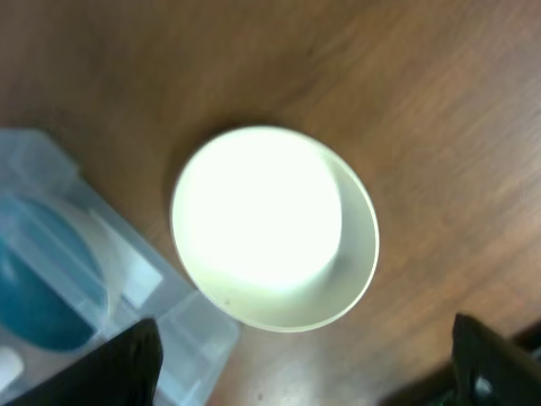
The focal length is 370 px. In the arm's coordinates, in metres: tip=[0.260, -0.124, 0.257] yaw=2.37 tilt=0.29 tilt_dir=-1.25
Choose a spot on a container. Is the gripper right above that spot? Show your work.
Container: pixel (68, 238)
Spot straight below the gripper: (373, 156)
Gap right in the picture ≈ -0.303 m
Gap up in the picture ≈ -0.087 m
Picture right, in the arm's axes = (cos(yaw), sin(yaw)) = (cos(2.37), sin(2.37)) = (-0.717, 0.697)
Picture up, in the arm's axes = (-sin(yaw), cos(yaw)) = (-0.697, -0.717)
Move = gap right × picture right + gap up × picture up = -0.303 × (-0.717, 0.697) + (-0.087) × (-0.697, -0.717) = (0.278, -0.149) m
Target = tip + move = (0.260, -0.124) + (0.278, -0.149) = (0.538, -0.273) m
Distance to move = √(0.278² + (-0.149)²) = 0.315 m
Lined up (within 0.02 m)? 0.315 ≥ 0.02, so no
